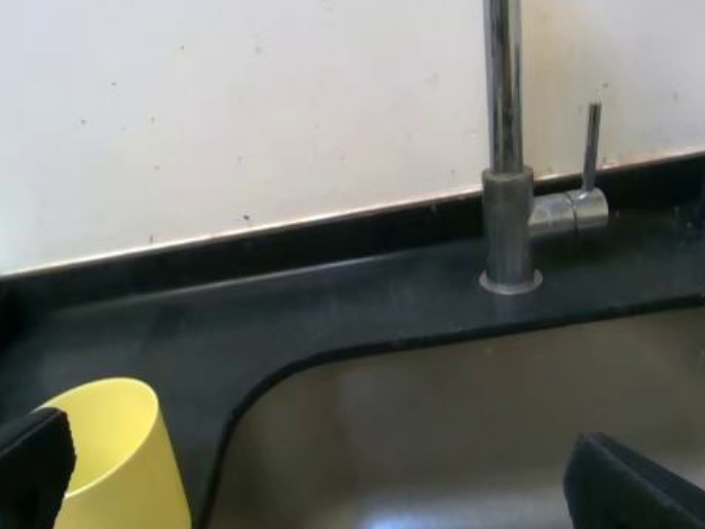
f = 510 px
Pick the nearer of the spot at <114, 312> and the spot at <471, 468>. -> the spot at <471, 468>
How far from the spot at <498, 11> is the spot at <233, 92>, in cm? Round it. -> 24 cm
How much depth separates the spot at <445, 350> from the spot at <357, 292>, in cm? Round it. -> 7 cm
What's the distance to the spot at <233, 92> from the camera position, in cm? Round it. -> 46 cm
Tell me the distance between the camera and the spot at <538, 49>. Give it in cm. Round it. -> 45 cm
